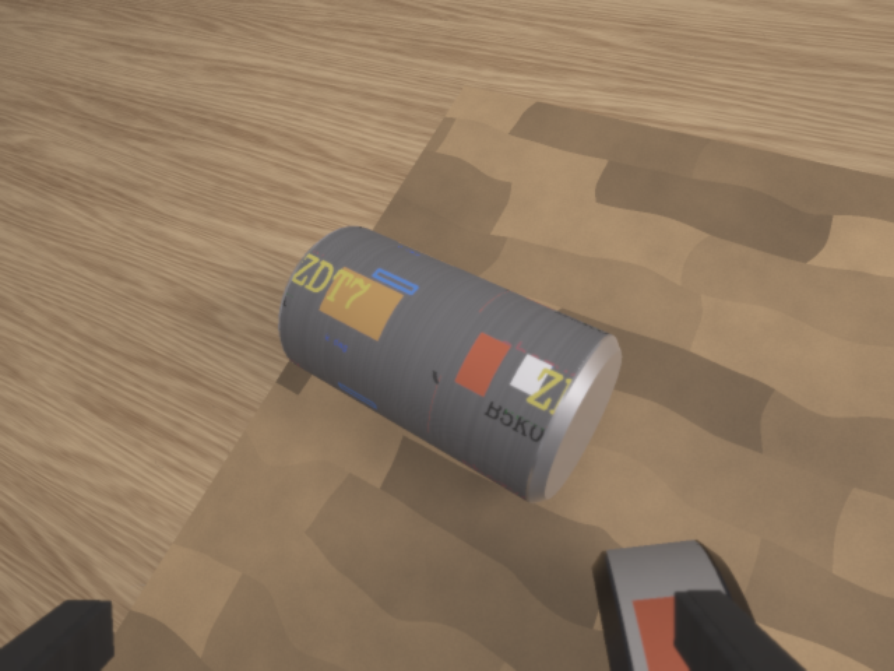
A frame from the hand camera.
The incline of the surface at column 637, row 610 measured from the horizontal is 34 deg.
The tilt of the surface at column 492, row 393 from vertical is 68 deg.
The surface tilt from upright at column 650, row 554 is 23 deg.
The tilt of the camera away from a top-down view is 29 deg.
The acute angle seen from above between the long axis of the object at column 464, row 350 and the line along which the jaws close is 34 deg.
